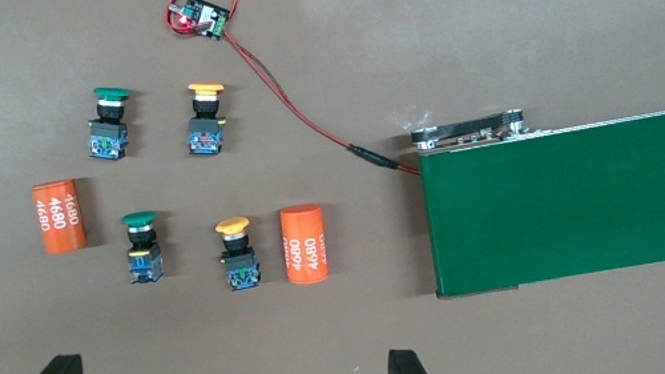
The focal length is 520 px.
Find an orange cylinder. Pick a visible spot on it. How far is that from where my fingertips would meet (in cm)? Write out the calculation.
Where the fingertips would meet: at (239, 364), depth ≈ 16.4 cm
Orange cylinder: at (56, 200), depth ≈ 57.6 cm
Forward = object depth − fingertip depth = 57.6 − 16.4 = 41.2 cm
Right of the fingertips ≈ -23.1 cm
Down from the fingertips ≈ -2.8 cm
Distance = √(forward² + right² + down²) = √(41.2² + (-23.1)² + (-2.8)²) = 47.3 cm
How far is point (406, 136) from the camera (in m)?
0.585
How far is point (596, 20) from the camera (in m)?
0.558
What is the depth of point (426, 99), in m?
0.578
